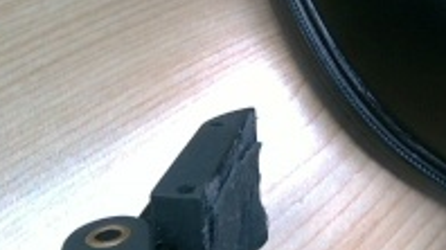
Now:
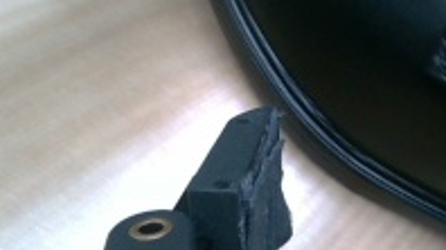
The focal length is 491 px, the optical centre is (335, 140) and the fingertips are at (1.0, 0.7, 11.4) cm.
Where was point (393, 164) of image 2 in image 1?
[445, 153]
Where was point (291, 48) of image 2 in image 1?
[343, 20]
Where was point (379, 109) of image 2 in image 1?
[438, 95]
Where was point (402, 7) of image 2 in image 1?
out of view
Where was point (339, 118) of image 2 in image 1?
[390, 101]
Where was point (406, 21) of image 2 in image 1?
out of view
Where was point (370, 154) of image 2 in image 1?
[421, 142]
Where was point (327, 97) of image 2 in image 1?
[380, 78]
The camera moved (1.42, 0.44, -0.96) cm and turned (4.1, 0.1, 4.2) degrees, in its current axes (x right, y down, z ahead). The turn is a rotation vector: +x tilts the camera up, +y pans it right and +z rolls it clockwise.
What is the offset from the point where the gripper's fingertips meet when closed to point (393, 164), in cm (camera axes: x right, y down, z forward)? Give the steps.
Match in image 1: (445, 153)
Lens distortion: small
With the camera's turn undone = (445, 153) rotated by (-4.1, -0.1, -4.2) degrees = (446, 180)
Shift in x = 446 - 393 = 53 px
Pixels from centre = 446 - 335 = 111 px
Depth = (focal length * move right - pixels from centre * move ahead) / shift = (491 * 1.42 - 111 * (-0.96)) / 53 = (697.22 - (-106.56)) / 53 = 803.78 / 53 = 15.2 cm
Right of the camera = (x - centre x) * depth / focal length = (393 - 335) * 15.2 / 491 = 1.8 cm
Down from the camera = (y - centre y) * depth / focal length = (164 - 140) * 15.2 / 491 = 0.7 cm
Offset = (right, down, depth) - fingertips = (1.8, 0.7, 15.2) - (1.0, 0.7, 11.4) = (0.8, 0.0, 3.8) cm
Between the fingers? no
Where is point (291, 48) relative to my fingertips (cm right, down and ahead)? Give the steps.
Match in image 1: (343, 20)
Lens distortion: small
With the camera's turn undone = (343, 20) rotated by (-4.1, -0.1, -4.2) degrees = (335, 56)
Shift in x = 335 - 291 = 44 px
Pixels from centre = 335 - 335 = 0 px
Depth = (focal length * move right - pixels from centre * move ahead) / shift = (491 * 1.42 - 0 * (-0.96)) / 44 = (697.22 - 0) / 44 = 697.22 / 44 = 15.8 cm
Right of the camera = (x - centre x) * depth / focal length = (291 - 335) * 15.8 / 491 = -1.4 cm
Down from the camera = (y - centre y) * depth / focal length = (48 - 140) * 15.8 / 491 = -3.0 cm
Offset = (right, down, depth) - fingertips = (-1.4, -3.0, 15.8) - (1.0, 0.7, 11.4) = (-2.4, -3.7, 4.4) cm
Between the fingers? no
